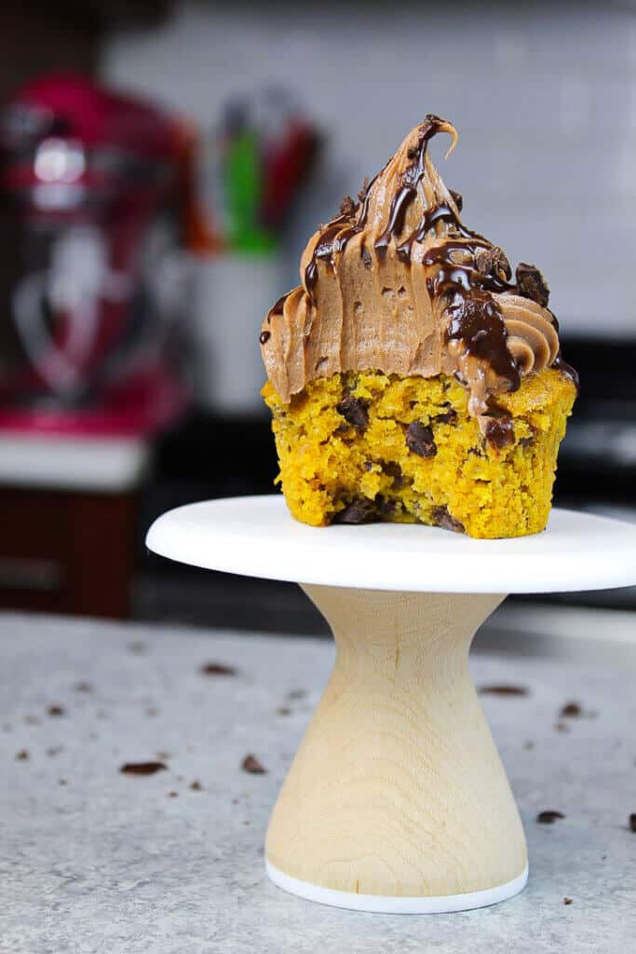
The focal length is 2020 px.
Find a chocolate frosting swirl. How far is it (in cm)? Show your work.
Position in the image: (409, 290)
Endpoints: (283, 295), (547, 307)
Apparent span = √((547 - 283)² + (307 - 295)²) = 264 px
Physical span ≈ 5.7 cm
Distance = focal length · physical span / apparent span = 2020 · 5.7 / 264 = 43.6 cm
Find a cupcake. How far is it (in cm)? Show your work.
Position in the image: (414, 367)
Endpoints: (386, 164), (446, 527)
Apparent span = √((446 - 386)² + (527 - 164)²) = 368 px
Physical span ≈ 8.0 cm
Distance = focal length · physical span / apparent span = 2020 · 8.0 / 368 = 43.9 cm
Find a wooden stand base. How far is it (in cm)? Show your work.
Position in the image: (399, 765)
Endpoints: (397, 908), (399, 593)
Apparent span = √((399 - 397)² + (908 - 593)²) = 315 px
Physical span ≈ 6.8 cm
Distance = focal length · physical span / apparent span = 2020 · 6.8 / 315 = 43.6 cm
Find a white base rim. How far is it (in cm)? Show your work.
Position in the image: (395, 901)
Endpoints: (271, 879), (522, 889)
Apparent span = √((522 - 271)² + (889 - 879)²) = 251 px
Physical span ≈ 5.3 cm
Distance = focal length · physical span / apparent span = 2020 · 5.3 / 251 = 42.7 cm
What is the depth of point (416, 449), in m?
0.443
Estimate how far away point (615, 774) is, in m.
0.521
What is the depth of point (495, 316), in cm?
42.9
